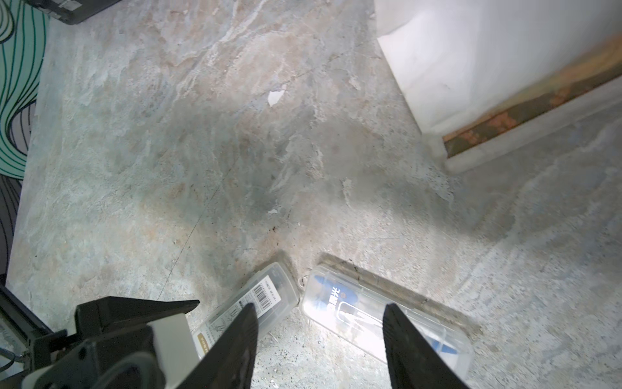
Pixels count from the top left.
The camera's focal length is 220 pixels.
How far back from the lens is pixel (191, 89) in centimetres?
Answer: 27.1
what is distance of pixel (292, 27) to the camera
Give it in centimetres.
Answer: 22.4
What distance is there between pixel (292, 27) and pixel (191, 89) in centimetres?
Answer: 14.3
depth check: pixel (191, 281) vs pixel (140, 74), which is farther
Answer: pixel (140, 74)
